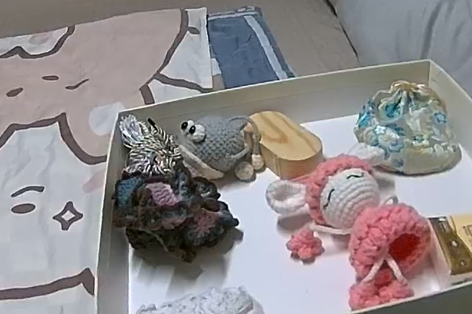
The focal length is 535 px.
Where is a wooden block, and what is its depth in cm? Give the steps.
Position in the image: (290, 145)
Edge pixels: (260, 150), (314, 134)
Size in pixels = √((314 - 260)² + (150 - 134)²) = 56 px
True size ≈ 4.9 cm
Distance from the camera = focal length × true size / size in pixels = 535 × 4.9 / 56 = 46.8 cm
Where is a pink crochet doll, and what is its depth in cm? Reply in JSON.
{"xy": [351, 213], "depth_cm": 36.7}
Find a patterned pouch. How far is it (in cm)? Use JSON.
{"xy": [408, 134], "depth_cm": 43.7}
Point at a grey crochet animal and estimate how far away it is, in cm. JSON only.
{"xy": [218, 141], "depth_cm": 43.4}
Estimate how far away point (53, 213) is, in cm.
45.5
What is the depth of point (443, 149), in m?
0.43
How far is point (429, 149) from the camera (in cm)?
43.4
